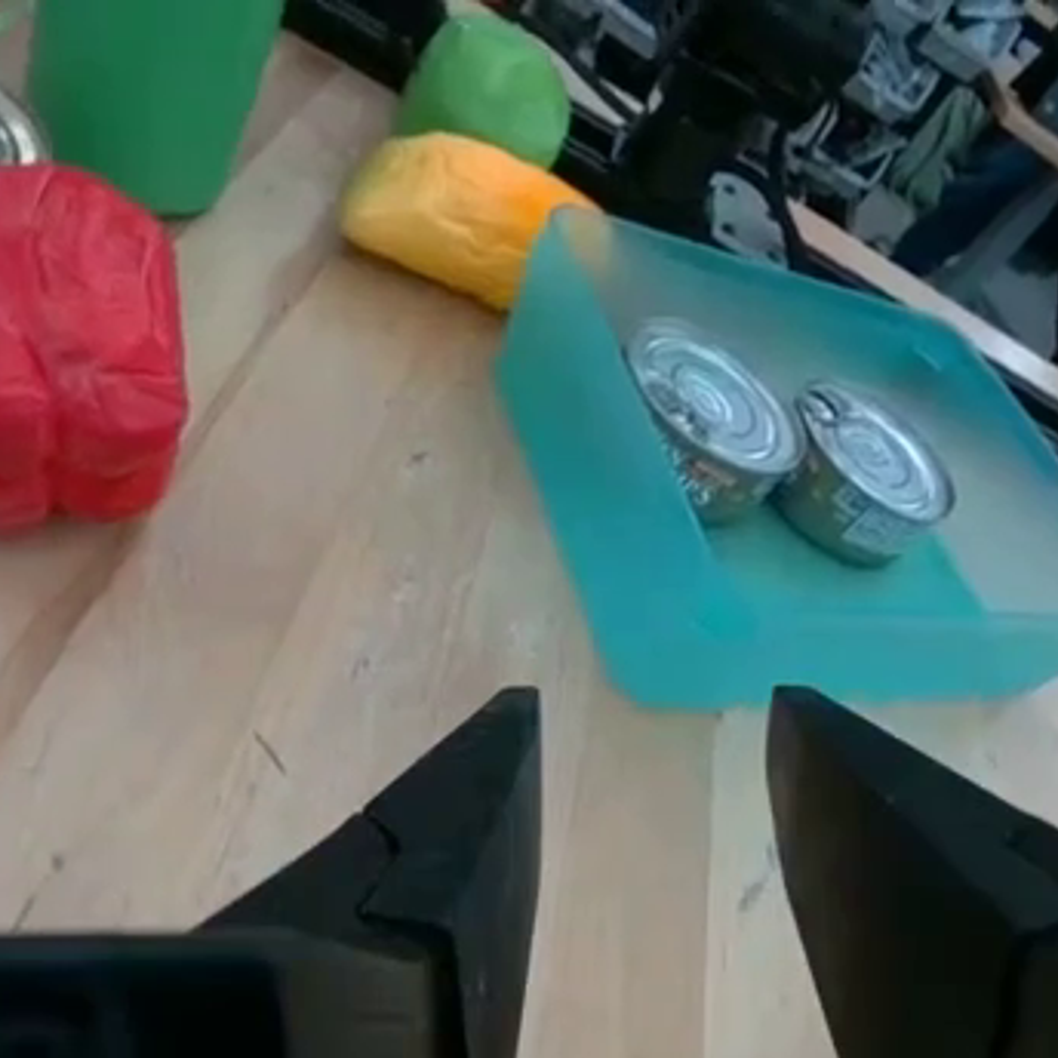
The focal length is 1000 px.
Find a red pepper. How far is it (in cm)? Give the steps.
Position in the image: (38, 349)
Endpoints: (21, 163), (47, 522)
Span in the image = √((47 - 21)² + (522 - 163)²) = 360 px
Physical span ≈ 8.7 cm
Depth = focal length × physical span / span in the image = 1000 × 8.7 / 360 = 24.2 cm
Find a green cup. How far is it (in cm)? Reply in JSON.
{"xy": [158, 90], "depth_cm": 32.2}
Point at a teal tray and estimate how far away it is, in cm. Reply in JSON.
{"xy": [641, 601], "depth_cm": 31.0}
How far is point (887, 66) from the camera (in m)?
1.900
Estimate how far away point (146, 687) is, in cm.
24.6
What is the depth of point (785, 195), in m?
0.547
